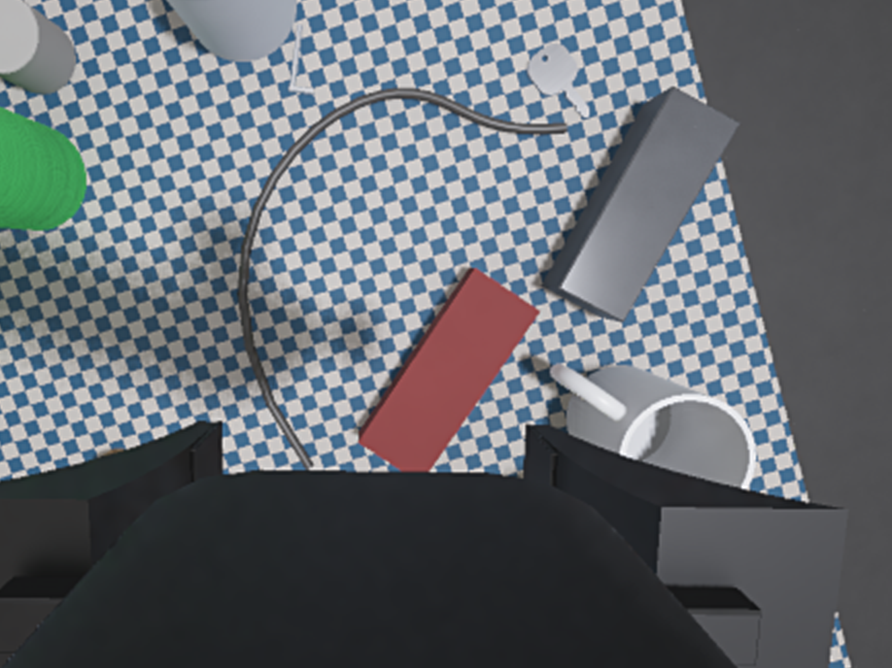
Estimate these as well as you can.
Looking down the gripper's axis, how far ahead of the tips is the key near column 557, row 75?
1. 23.4cm
2. 14.9cm
1
32cm forward along the gripper axis — would that still leave it short of the mug near column 666, row 431?
1. Yes
2. No
2
How far must I push the gripper forward so the fingertips line up with the mug near column 233, row 9?
1. 9.5cm
2. 16.7cm
3. 29.4cm
2
What advance is still needed to bring the fingertips level with the block near column 448, row 374?
1. 20.9cm
2. 35.3cm
3. 12.4cm
1
Tell me the sideways distance I'd have to cover to line up with the hex key near column 295, row 64.
1. right 5.0cm
2. left 5.0cm
2
Seen from my wrist camera, is the mug near column 233, row 9 above or below my line, and how far?
1. down 17.5cm
2. up 17.5cm
2
right of the claw: the key near column 557, row 75?
1. Yes
2. No
1
Point the gripper at the key near column 557, row 75: going by the camera picture, up or down?
1. down
2. up
2
